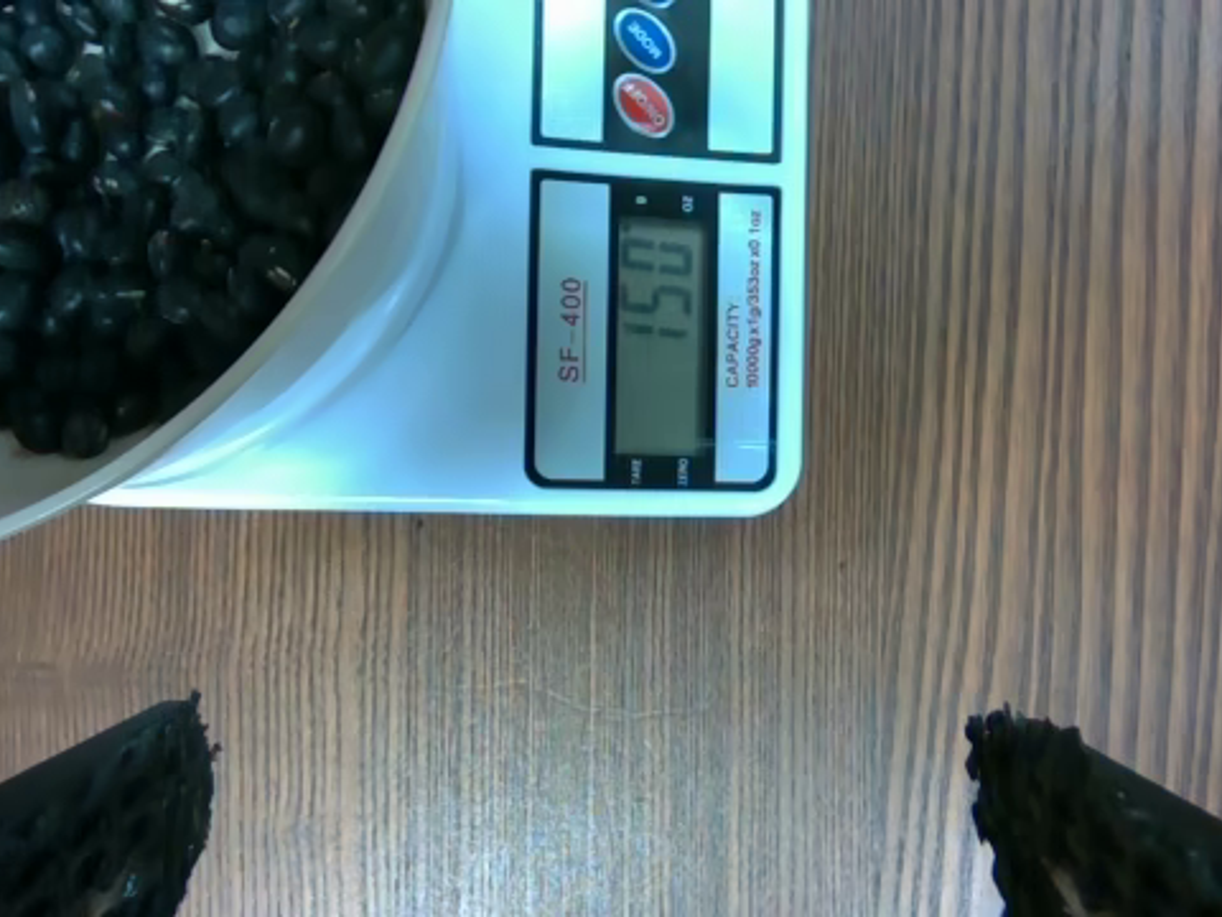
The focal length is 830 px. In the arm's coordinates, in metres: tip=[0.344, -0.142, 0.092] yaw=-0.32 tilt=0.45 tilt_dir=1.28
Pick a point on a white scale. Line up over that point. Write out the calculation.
White scale: at (579, 390)
Going straight down, the gripper lands at: (614, 597)
Gap right in the picture ≈ -0.008 m
Gap up in the picture ≈ 0.048 m
Picture right, in the arm's axes = (cos(yaw), sin(yaw)) = (cos(-0.32), sin(-0.32)) = (0.949, -0.315)
Picture up, in the arm's axes = (-sin(yaw), cos(yaw)) = (0.315, 0.949)
Move = gap right · picture right + gap up · picture up = -0.008 · (0.949, -0.315) + 0.048 · (0.315, 0.949) = (0.008, 0.048) m
Target = tip + move = (0.344, -0.142) + (0.008, 0.048) = (0.352, -0.094) m
Distance to move = √(0.008² + 0.048²) = 0.049 m
Lined up before moving (within 0.02 m)? 0.049 ≥ 0.02, so no
